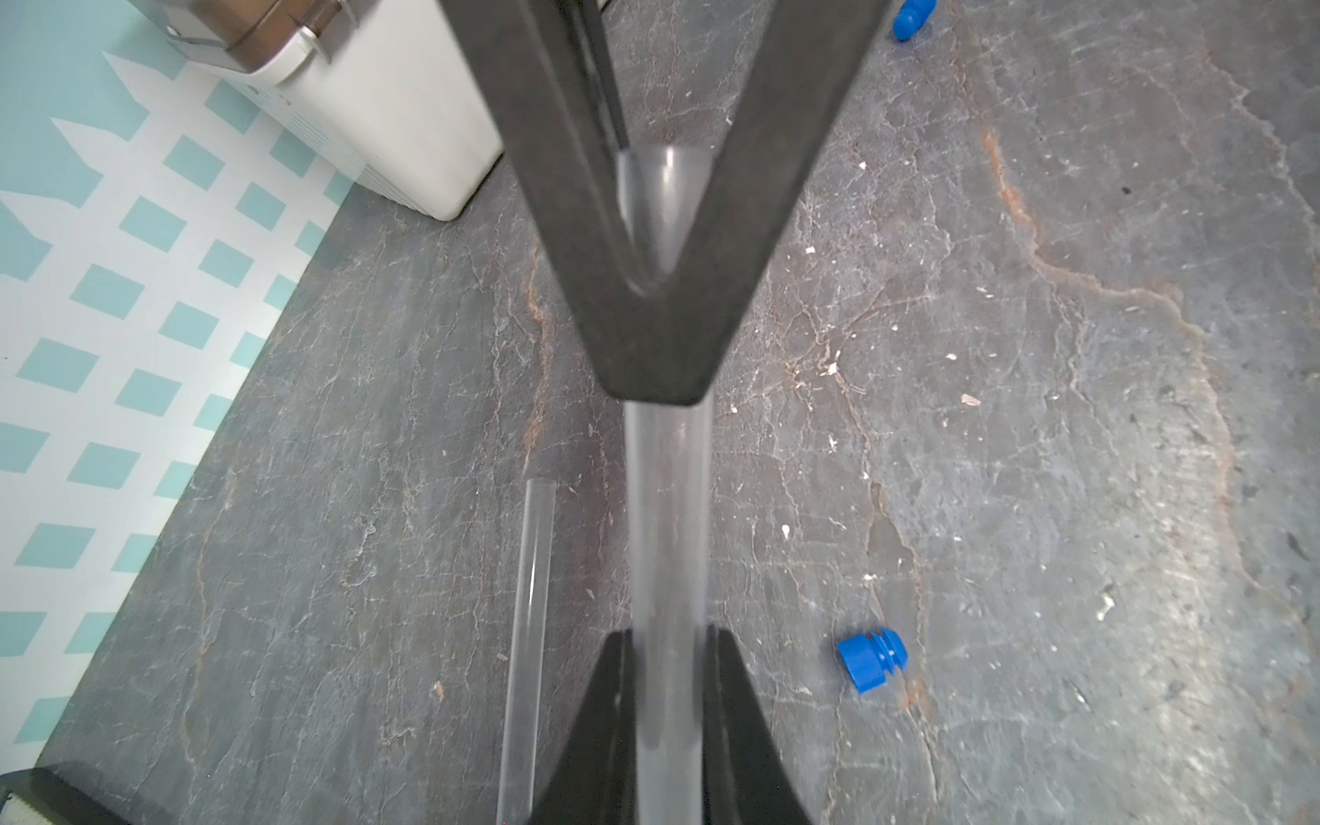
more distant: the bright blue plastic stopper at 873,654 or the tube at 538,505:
The tube.
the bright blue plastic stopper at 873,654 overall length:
2.1cm.
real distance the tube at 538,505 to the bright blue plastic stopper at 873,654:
16.7cm.
